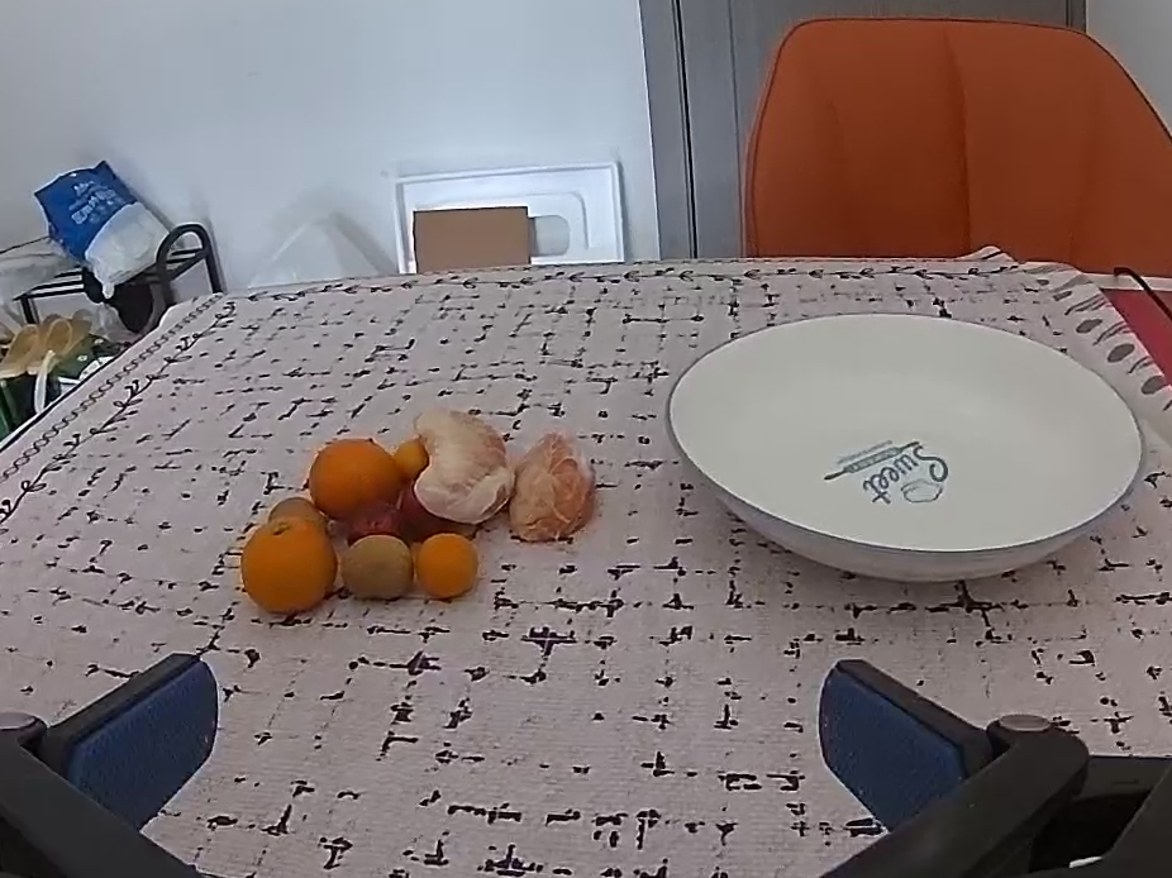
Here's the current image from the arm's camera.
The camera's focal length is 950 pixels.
Looking at the picture, what's the actual width of the small orange @ (285, 559)? Give it in inches. -> 1.5 inches or so.
Distance from the white bowl @ (882, 444) to the small orange @ (285, 559)? Give it in inches. -> approx 10.5 inches
Give me the depth of the small orange @ (285, 559). Give it in inches. -> Somewhere near 14.0 inches.
